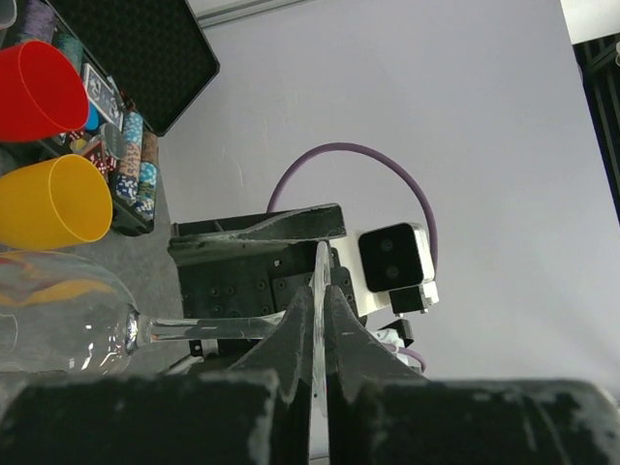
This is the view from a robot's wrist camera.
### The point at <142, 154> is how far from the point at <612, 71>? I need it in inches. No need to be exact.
They're about 102 in apart.

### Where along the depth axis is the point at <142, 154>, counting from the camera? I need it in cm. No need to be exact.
The depth is 74 cm.

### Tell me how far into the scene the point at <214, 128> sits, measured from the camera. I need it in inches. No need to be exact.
Around 38 in.

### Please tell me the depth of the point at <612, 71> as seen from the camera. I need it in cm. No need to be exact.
Approximately 224 cm.

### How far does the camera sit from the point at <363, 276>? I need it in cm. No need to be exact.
Its depth is about 29 cm.

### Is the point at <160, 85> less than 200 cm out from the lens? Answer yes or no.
yes

